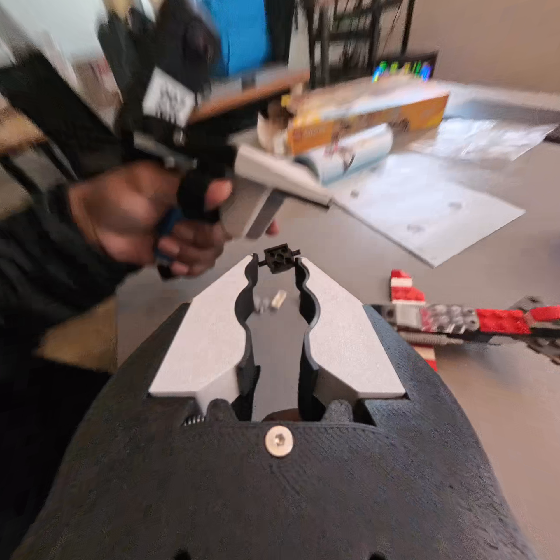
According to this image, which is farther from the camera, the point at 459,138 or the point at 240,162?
the point at 459,138

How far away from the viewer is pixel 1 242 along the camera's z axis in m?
0.187

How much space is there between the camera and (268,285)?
0.241m

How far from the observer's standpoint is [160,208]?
0.179m

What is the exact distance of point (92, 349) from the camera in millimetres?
1189

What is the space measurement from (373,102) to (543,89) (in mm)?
2494

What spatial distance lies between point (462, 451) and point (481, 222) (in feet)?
0.892

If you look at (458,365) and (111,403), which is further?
(458,365)

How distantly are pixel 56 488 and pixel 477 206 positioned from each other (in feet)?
1.183

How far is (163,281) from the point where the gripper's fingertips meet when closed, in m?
0.181

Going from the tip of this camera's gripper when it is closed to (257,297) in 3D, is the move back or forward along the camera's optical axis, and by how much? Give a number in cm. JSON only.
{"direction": "forward", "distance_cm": 8.0}

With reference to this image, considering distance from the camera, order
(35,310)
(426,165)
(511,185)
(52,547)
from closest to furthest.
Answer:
(52,547)
(35,310)
(511,185)
(426,165)

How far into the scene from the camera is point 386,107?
1.253 ft

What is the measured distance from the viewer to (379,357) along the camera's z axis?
0.074 metres

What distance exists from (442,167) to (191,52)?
0.324 metres

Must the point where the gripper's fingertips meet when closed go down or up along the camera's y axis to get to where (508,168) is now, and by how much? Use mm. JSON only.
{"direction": "up", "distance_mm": 126}

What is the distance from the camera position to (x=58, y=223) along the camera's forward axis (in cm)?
18.5

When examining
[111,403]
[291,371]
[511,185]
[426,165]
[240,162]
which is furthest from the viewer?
[426,165]

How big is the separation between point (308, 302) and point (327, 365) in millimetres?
36

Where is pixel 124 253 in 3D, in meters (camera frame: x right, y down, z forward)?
(-0.135, -0.023, 0.204)

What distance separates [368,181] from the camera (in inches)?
12.87

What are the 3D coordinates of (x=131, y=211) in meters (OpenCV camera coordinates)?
(-0.109, -0.050, 0.171)

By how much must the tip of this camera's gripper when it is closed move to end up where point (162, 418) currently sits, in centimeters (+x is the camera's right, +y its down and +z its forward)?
(-2.7, 4.9, -9.6)

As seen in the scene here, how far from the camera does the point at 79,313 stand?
0.768 feet

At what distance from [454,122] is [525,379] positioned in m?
0.437

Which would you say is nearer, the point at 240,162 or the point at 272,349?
the point at 240,162

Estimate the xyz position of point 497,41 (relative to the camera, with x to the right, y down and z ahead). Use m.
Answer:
(1.695, -1.859, 1.834)
